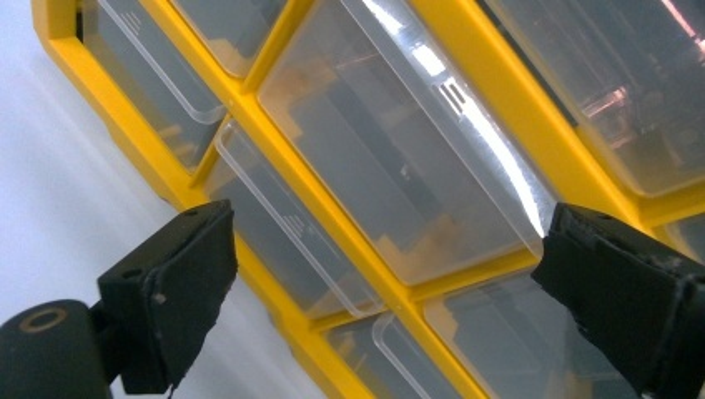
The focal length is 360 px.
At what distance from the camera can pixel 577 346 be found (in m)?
0.13

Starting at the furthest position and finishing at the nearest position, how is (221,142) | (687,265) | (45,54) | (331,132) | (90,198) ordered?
1. (45,54)
2. (90,198)
3. (221,142)
4. (331,132)
5. (687,265)

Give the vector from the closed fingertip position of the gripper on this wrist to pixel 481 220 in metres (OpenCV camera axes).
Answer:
(0.037, 0.001, 0.016)

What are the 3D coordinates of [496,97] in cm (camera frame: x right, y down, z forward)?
(4.1, -2.9, 10.2)

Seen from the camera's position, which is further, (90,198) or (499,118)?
(90,198)

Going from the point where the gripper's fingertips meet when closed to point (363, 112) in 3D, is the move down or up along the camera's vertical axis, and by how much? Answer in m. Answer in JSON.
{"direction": "up", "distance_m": 0.039}

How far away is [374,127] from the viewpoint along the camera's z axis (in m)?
0.14

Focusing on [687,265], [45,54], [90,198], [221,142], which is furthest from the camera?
[45,54]

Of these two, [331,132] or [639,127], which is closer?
[639,127]

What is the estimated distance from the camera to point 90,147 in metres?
0.23

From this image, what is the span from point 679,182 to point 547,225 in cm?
3.3

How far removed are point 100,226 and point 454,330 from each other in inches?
8.17

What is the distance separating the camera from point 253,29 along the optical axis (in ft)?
0.47

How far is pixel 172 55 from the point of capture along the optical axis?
170 mm

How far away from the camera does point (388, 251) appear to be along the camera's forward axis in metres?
0.16

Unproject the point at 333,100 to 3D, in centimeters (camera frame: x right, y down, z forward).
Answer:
(-0.7, -3.8, 14.1)

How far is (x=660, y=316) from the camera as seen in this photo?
0.202 feet

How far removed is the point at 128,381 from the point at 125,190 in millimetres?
199

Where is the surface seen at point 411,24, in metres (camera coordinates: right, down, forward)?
(0.017, -0.050, 0.104)

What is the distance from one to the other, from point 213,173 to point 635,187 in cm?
19.7

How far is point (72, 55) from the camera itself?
222 millimetres

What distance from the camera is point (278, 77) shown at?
0.492 ft

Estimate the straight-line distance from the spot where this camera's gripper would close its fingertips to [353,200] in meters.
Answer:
0.05

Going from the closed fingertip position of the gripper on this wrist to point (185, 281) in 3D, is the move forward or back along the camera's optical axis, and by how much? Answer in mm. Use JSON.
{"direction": "back", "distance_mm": 41}

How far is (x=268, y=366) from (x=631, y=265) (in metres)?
0.22

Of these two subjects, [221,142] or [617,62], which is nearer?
[617,62]

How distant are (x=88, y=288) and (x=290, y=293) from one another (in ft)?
0.37
